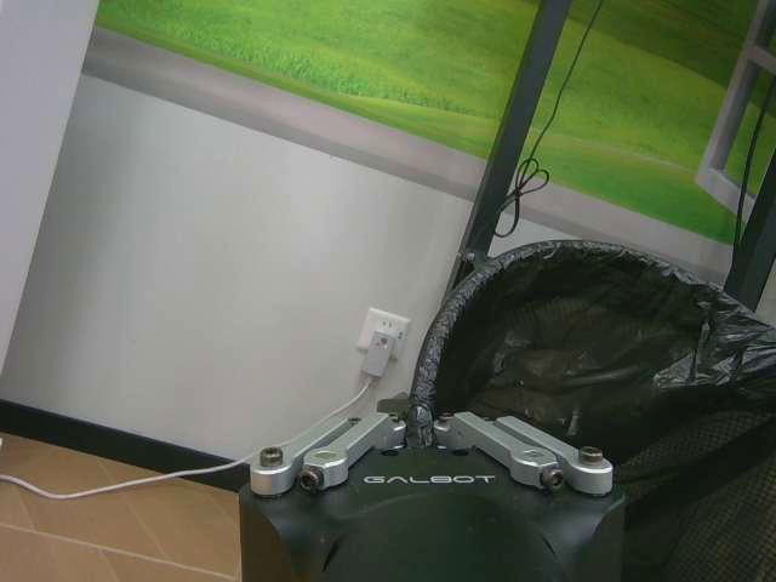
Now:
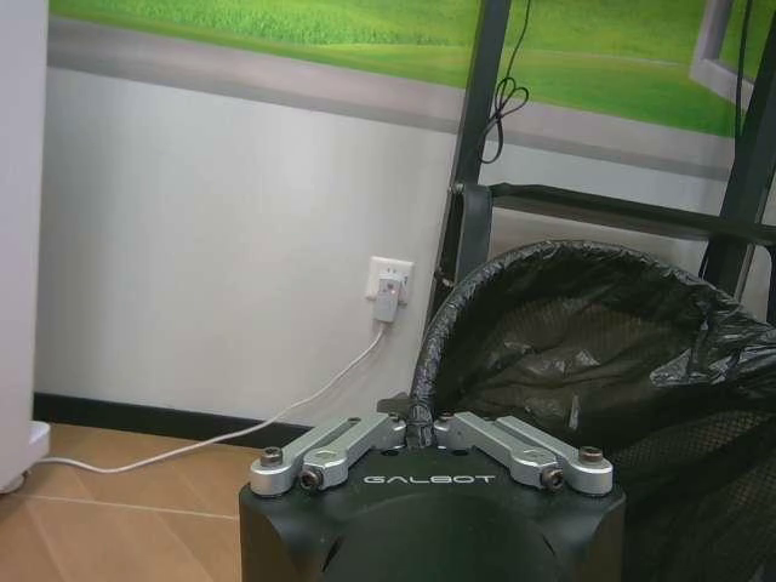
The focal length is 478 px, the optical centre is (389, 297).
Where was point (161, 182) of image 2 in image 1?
[169, 201]
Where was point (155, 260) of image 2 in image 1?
[148, 278]
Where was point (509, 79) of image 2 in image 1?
[533, 160]
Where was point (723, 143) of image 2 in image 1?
[721, 249]
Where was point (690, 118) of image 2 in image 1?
[692, 220]
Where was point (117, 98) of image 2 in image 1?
[139, 113]
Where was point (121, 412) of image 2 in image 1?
[81, 431]
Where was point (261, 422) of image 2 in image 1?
[229, 462]
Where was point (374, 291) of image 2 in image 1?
[366, 342]
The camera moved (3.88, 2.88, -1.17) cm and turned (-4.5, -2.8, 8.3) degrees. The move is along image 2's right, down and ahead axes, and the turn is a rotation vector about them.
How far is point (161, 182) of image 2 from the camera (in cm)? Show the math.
Same point in image 1: (169, 201)
Lens distortion: small
Without the rotation = (169, 201) rotated by (4.5, 2.8, -8.3) degrees = (179, 195)
Shift in x = 179 - 161 = 18 px
Pixels from centre = 179 - 389 = -210 px
Depth = (focal length * move right - pixels from centre * move ahead) / shift = (478 * 3.88 - (-210) * (-1.17)) / 18 = (1854.64 - 245.7) / 18 = 1608.94 / 18 = 89.4 cm
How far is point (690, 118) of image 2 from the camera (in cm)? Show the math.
Same point in image 1: (692, 220)
Lens distortion: small
Without the rotation = (692, 220) rotated by (4.5, 2.8, -8.3) degrees = (714, 130)
Shift in x = 714 - 690 = 24 px
Pixels from centre = 714 - 389 = 325 px
Depth = (focal length * move right - pixels from centre * move ahead) / shift = (478 * 3.88 - 325 * (-1.17)) / 24 = (1854.64 - (-380.25)) / 24 = 2234.89 / 24 = 93.1 cm
